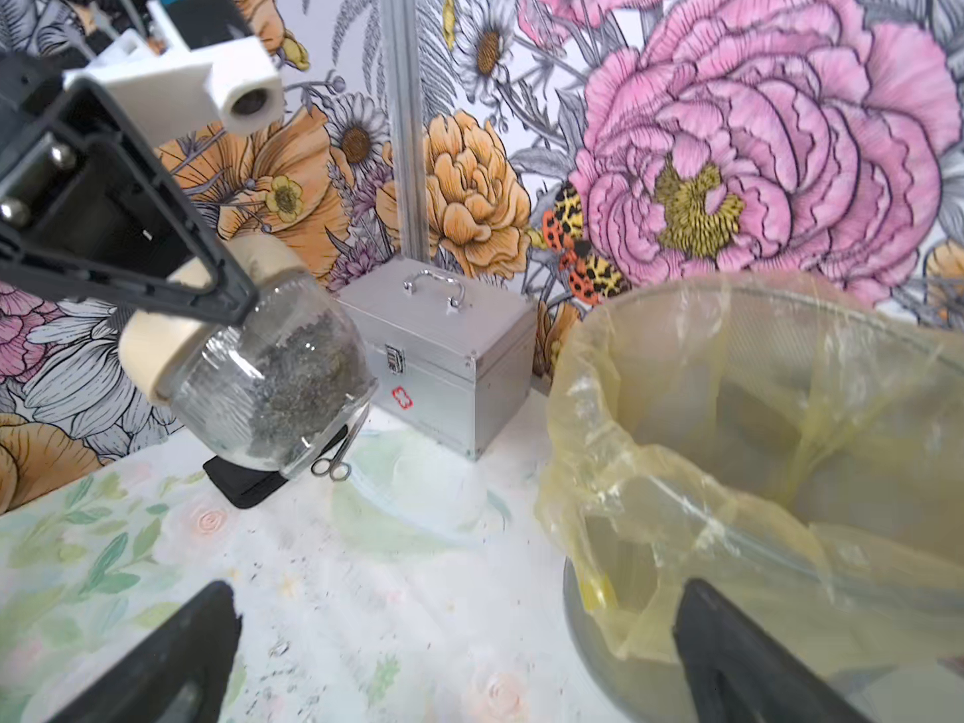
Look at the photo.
Which way, right or left, would I slide the gripper in a photo edit to move it toward the tan lid at [159, 339]?
(1) right
(2) left
(2)
After exchanging the two side halves of this picture, would the left half contain the part of the yellow bag at [801, 450]?
(1) yes
(2) no
(1)
